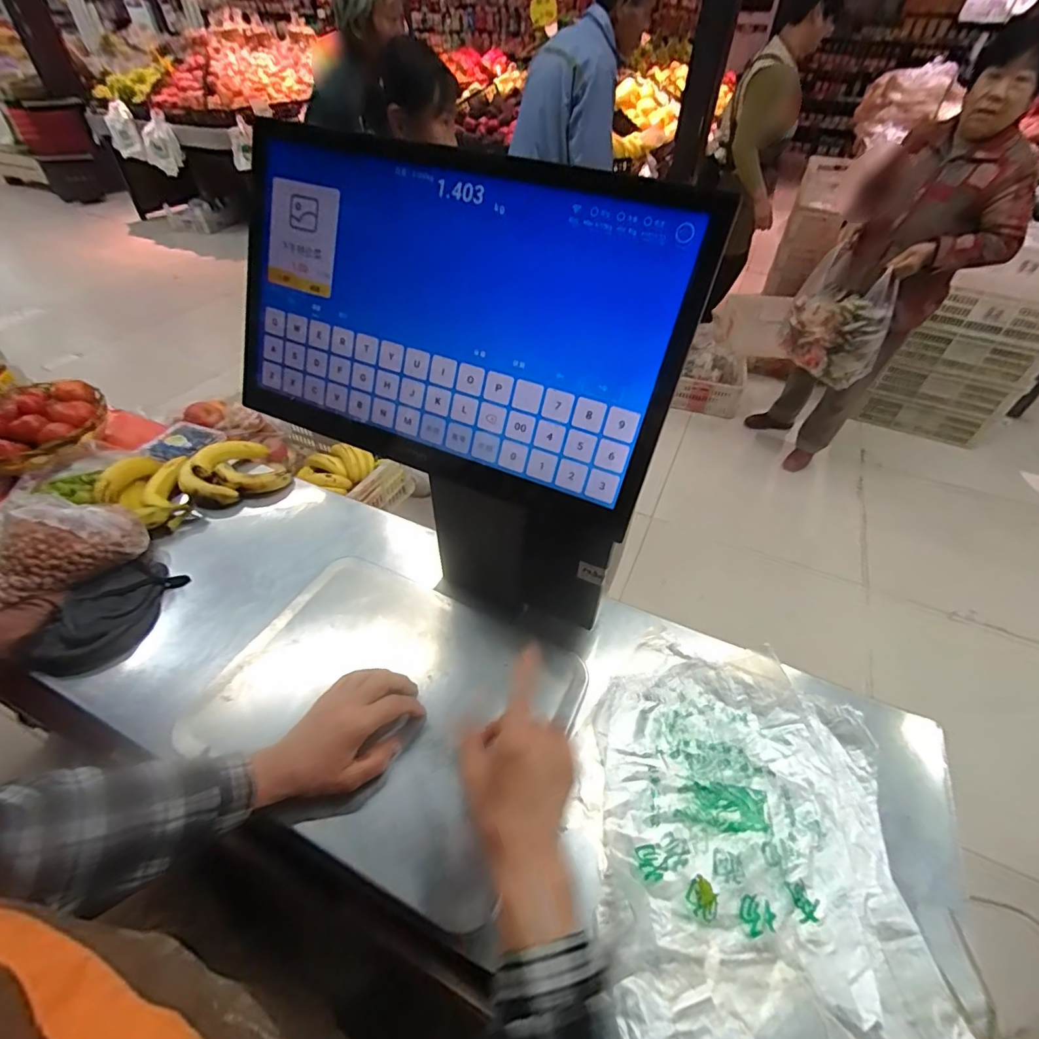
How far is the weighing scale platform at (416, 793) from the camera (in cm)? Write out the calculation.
Endpoints: (186, 715), (490, 918)
Real size: about 42.2 cm
Apparent size = sqrt((490 - 186)^2 + (918 - 715)^2) = 366 px
Focal length: about 490 px
Depth = focal length * real size / apparent size = 490 * 42.2 / 366 = 56.5 cm
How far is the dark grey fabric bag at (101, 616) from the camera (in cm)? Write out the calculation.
Endpoints: (152, 555), (38, 673)
Real size: about 22.5 cm
Apparent size = sqrt((152 - 38)^2 + (673 - 555)^2) = 164 px
Depth = focal length * real size / apparent size = 490 * 22.5 / 164 = 67.2 cm
